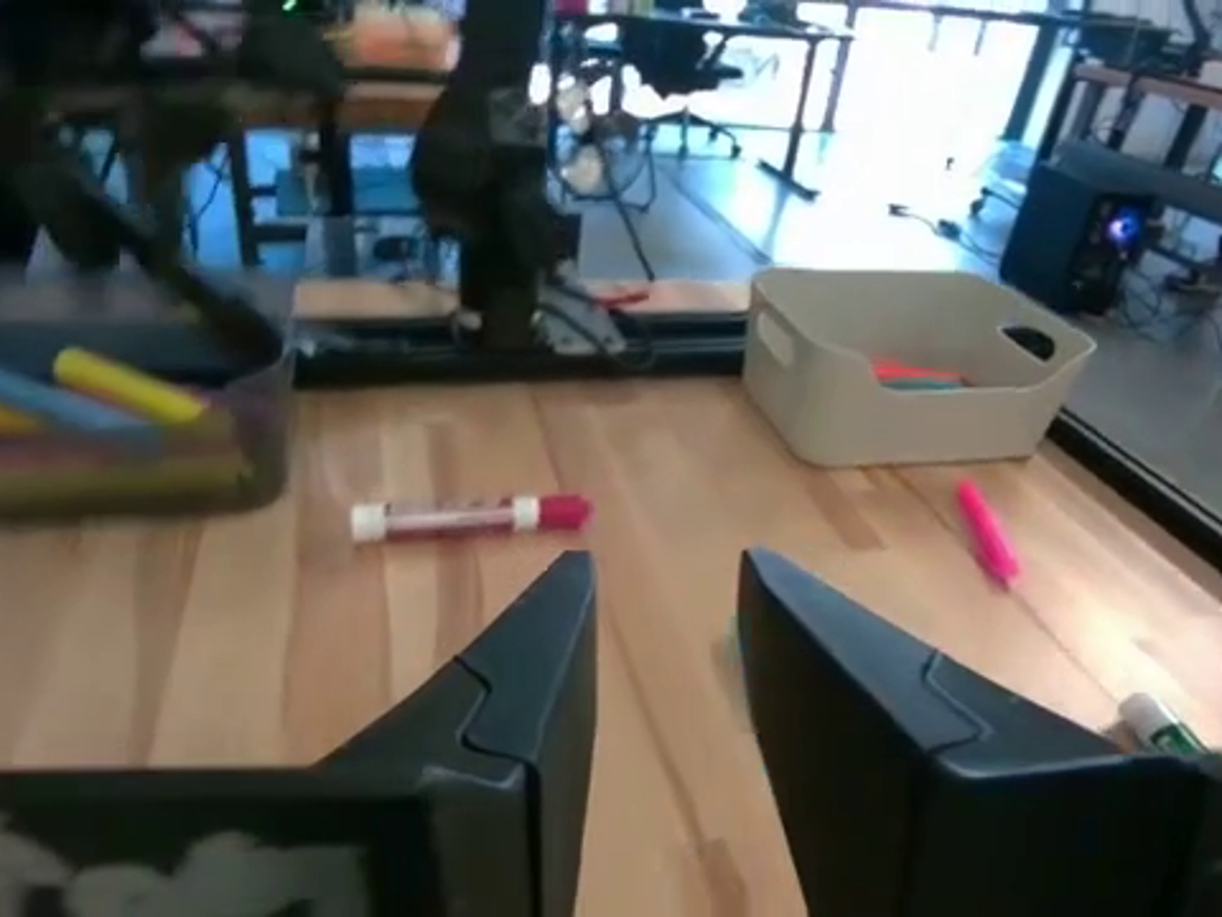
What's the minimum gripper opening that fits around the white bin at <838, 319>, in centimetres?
Approx. 20.6 cm
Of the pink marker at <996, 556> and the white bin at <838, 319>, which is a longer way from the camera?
The white bin
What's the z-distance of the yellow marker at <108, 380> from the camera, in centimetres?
Approx. 44.8 cm
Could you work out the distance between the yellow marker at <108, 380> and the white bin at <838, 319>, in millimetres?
Approx. 468 mm
